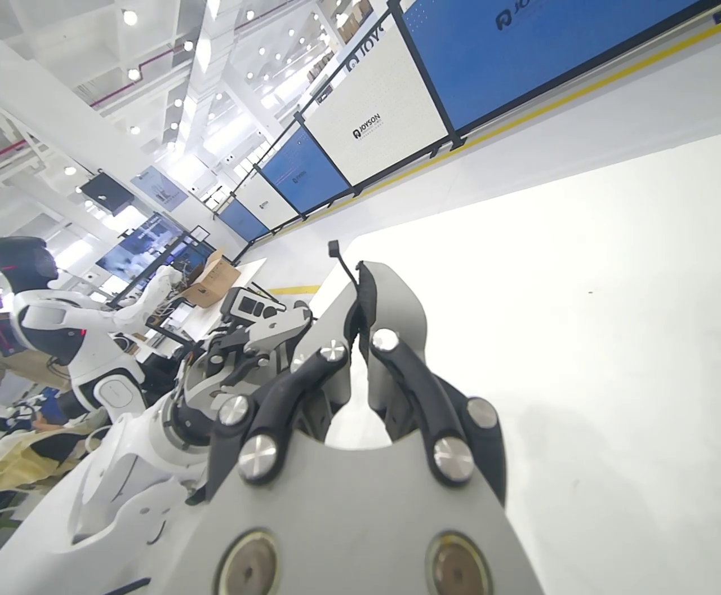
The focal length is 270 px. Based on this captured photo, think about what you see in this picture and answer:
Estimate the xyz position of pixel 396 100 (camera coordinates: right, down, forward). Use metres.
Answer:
(0.270, -1.585, 2.194)

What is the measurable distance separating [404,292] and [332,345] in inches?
1.52

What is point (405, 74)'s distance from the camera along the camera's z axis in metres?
2.019

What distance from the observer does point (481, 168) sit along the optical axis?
1753 mm

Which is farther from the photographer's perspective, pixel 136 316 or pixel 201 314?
pixel 201 314

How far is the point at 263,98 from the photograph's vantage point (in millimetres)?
4844

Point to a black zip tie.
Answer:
(335, 253)

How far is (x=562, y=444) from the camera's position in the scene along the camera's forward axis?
8.28 inches

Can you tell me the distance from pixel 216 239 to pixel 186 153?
69.94 inches

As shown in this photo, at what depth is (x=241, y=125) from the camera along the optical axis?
5.099m

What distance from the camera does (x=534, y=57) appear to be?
1.652m

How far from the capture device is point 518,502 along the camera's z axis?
203 millimetres

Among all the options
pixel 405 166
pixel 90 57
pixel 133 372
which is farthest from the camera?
pixel 90 57

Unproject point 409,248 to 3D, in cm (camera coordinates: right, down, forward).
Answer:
(9.5, -7.6, 54.4)

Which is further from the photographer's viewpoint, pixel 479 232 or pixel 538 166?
pixel 538 166

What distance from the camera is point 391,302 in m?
0.104

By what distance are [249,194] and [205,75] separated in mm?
2369

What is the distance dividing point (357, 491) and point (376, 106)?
2.791 metres
